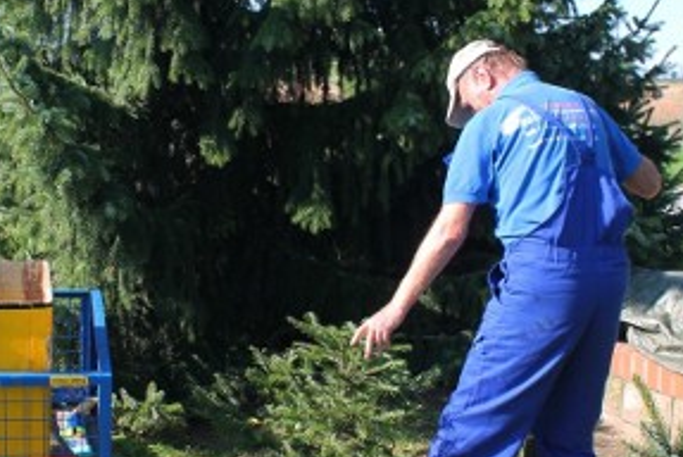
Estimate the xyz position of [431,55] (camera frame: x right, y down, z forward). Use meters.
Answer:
(0.44, -0.85, 5.97)

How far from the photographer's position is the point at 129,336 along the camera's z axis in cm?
681

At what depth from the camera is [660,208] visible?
307 inches

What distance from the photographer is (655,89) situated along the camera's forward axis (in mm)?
7361

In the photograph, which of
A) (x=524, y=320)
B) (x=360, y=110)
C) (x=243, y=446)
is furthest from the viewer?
(x=360, y=110)

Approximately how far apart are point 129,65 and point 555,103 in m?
2.56

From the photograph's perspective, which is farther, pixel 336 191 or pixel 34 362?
pixel 336 191

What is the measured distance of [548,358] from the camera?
13.4ft

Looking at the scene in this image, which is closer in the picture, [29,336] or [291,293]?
[29,336]

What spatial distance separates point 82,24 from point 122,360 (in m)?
1.90

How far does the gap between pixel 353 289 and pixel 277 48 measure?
153 centimetres

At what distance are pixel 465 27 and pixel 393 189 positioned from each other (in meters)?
1.55

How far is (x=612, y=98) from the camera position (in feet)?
22.3

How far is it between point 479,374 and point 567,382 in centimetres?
33

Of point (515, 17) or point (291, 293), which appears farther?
point (291, 293)

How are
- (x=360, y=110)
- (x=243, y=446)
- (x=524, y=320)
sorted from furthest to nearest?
(x=360, y=110)
(x=243, y=446)
(x=524, y=320)

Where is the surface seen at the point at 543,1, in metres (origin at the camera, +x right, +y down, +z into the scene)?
(0.98, -1.11, 5.98)

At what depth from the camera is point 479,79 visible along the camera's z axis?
4394 millimetres

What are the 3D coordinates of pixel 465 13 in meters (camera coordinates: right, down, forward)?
(0.63, -1.11, 6.30)

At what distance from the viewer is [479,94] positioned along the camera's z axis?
440 cm

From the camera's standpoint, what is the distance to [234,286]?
7.12m

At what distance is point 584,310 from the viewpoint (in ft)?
13.4

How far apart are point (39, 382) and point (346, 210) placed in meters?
2.78
